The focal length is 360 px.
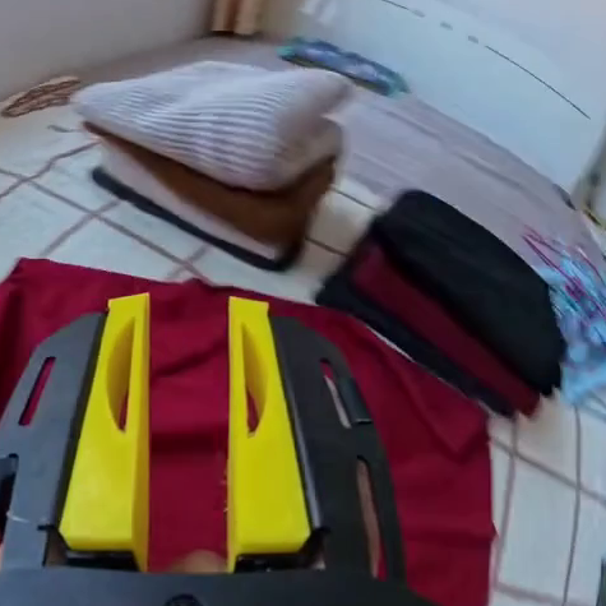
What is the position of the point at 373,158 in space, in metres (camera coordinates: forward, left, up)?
(1.123, -0.240, 0.454)

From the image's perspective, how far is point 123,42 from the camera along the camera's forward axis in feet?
3.563

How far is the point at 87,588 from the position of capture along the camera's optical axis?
0.035 m

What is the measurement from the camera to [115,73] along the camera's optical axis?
3.705ft

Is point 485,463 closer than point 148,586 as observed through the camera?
No

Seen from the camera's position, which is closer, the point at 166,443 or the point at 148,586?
the point at 148,586

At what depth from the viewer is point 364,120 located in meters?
1.400

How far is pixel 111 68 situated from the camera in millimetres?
1099

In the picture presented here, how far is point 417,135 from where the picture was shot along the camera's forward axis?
149.7cm

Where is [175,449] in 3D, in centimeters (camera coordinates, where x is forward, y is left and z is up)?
(36.6, 14.0, -16.7)

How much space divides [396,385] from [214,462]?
290 mm

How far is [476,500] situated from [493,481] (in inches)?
2.63

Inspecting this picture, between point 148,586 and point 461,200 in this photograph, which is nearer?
point 148,586

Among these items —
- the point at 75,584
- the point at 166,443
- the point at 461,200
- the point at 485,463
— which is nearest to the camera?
the point at 75,584

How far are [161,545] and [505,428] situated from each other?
570 mm

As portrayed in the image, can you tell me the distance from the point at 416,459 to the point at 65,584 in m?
0.503

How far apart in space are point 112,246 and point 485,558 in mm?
718

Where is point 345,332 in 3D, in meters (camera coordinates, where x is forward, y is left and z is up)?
(0.541, -0.063, -0.042)

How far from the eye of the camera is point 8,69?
68.6 cm

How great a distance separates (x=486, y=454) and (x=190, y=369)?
1.546ft

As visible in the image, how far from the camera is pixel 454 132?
5.829ft

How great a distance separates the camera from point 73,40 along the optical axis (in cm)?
86.3

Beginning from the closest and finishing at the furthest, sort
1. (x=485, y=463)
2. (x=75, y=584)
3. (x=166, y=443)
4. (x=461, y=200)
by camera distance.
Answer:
(x=75, y=584) → (x=166, y=443) → (x=485, y=463) → (x=461, y=200)
